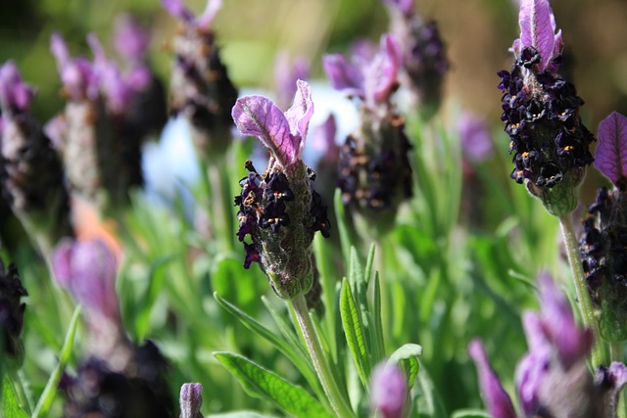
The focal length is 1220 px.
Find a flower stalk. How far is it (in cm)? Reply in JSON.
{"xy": [581, 290], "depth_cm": 22.0}
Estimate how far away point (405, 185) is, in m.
0.285
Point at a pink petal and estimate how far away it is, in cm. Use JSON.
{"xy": [300, 116], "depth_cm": 21.3}
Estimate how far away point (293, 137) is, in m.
0.212
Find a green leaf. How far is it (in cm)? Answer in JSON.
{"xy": [355, 333], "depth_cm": 22.7}
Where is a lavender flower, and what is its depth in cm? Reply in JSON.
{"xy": [279, 194], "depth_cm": 21.4}
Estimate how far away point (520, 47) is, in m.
0.218
